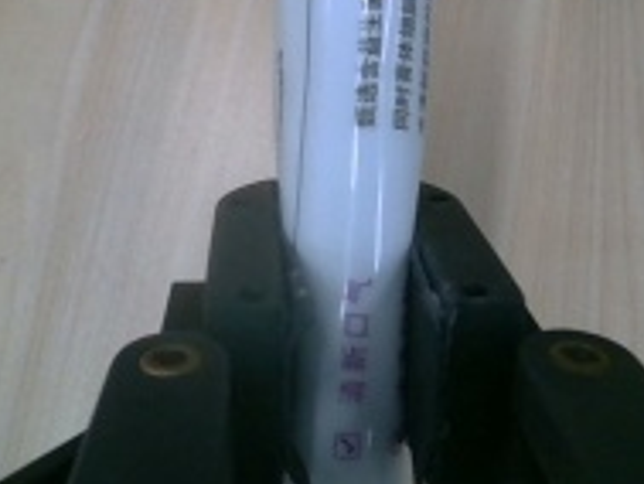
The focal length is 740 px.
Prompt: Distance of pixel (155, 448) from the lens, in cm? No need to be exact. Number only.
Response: 6

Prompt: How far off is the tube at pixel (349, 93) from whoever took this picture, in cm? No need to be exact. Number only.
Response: 8

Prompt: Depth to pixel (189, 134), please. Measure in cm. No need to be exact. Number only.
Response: 19

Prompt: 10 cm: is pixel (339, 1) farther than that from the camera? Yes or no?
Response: no

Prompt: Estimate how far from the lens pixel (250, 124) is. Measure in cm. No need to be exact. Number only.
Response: 20

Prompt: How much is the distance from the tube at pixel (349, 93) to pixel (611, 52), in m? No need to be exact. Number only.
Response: 0.14

